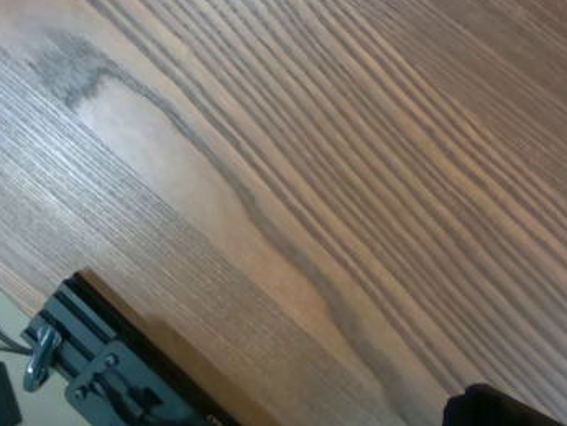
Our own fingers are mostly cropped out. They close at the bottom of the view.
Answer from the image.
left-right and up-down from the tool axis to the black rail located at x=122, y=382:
5.3 centimeters to the left; 17.2 centimeters down
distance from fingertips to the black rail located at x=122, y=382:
26.6 centimeters
